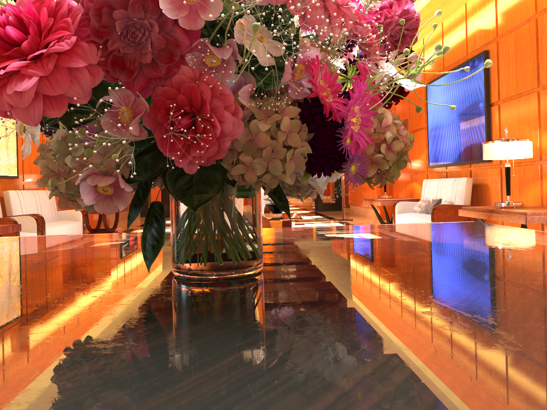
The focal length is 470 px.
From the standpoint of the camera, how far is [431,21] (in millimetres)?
8028

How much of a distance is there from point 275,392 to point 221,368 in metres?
0.06

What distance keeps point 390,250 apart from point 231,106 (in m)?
0.54

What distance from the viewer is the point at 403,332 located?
0.41 m

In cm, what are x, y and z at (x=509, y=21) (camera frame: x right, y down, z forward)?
(283, -198, 567)

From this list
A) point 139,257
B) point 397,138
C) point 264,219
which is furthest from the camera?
point 264,219

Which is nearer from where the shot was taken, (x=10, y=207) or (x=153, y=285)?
(x=153, y=285)

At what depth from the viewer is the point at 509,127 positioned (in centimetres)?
573

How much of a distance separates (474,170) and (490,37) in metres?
1.78

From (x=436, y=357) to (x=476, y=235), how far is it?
0.87m

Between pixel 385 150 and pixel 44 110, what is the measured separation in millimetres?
421

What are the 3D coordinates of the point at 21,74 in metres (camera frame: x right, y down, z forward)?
(-0.25, -0.11, 0.46)

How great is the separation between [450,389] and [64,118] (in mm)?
449

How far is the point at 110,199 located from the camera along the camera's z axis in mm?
563

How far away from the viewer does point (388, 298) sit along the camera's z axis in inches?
21.2

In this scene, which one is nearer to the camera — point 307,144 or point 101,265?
point 307,144

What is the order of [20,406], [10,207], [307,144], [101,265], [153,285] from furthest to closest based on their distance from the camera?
[10,207] → [101,265] → [153,285] → [307,144] → [20,406]

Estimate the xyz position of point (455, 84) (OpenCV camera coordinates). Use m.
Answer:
(2.71, -1.51, 7.02)

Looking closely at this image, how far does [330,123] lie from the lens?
1.98 feet

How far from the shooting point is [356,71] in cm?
86

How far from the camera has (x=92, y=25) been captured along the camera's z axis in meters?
0.48

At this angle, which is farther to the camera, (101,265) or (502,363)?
(101,265)

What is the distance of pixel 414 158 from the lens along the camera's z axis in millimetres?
8932
